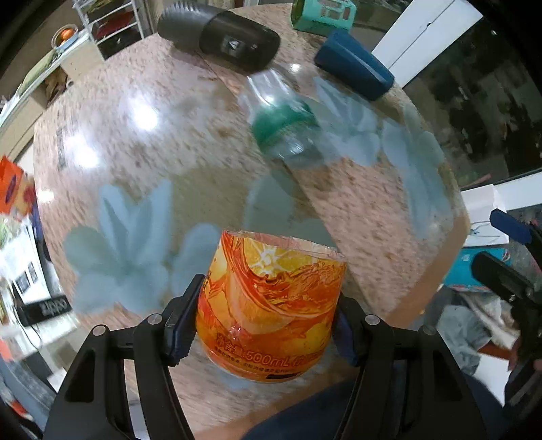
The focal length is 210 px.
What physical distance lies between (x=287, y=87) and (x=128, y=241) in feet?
0.744

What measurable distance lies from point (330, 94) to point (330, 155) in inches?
4.17

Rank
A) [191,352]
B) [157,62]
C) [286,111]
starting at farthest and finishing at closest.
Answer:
[157,62], [191,352], [286,111]

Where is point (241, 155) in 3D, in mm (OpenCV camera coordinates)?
(-28, -76, 218)

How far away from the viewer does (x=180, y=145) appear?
0.208 meters

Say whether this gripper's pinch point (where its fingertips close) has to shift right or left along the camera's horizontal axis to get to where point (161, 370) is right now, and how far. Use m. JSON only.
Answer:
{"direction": "left", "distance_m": 0.032}

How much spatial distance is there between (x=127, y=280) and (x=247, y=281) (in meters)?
0.193

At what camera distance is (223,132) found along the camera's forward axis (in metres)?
0.217

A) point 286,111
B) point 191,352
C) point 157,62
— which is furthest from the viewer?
point 157,62

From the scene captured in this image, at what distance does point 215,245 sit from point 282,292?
153 mm

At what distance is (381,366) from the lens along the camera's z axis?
0.155 feet

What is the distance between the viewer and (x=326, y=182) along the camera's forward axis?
231 millimetres

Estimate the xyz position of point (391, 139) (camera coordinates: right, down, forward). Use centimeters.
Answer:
(19.1, -13.2, 25.9)

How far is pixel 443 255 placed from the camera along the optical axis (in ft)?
0.854

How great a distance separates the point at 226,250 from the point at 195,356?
0.617ft

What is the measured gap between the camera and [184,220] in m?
0.202

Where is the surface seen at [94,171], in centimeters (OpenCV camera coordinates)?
(-21.5, -6.6, 18.6)

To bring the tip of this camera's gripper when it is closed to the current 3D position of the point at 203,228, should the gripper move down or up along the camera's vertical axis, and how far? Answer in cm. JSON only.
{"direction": "up", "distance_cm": 3.2}

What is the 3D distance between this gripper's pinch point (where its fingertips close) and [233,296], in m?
0.065

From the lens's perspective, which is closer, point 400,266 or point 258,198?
point 258,198

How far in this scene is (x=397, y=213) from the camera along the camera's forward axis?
246mm

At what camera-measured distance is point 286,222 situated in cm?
21.9

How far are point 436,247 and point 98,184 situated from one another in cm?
49.6

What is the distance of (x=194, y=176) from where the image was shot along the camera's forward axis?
0.681 ft

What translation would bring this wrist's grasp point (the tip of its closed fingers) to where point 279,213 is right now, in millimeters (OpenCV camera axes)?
(14, -47, 88)

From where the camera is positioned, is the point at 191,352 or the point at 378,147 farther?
the point at 378,147

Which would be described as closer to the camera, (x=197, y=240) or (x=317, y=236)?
(x=197, y=240)
